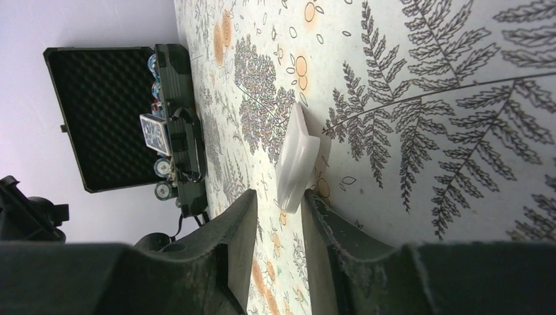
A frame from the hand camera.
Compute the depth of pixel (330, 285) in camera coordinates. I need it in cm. approx. 7.2 cm
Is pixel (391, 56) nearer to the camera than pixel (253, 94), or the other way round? pixel (391, 56)
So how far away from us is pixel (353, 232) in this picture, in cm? approx. 8.6 cm
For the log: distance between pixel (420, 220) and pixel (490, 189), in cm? approx. 2.4 cm
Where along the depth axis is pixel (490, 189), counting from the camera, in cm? approx. 6.6 cm
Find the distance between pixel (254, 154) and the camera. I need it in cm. approx. 23.2 cm
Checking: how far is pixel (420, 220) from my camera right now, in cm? approx. 8.6 cm
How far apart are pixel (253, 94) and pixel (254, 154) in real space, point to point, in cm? approx. 4.9 cm
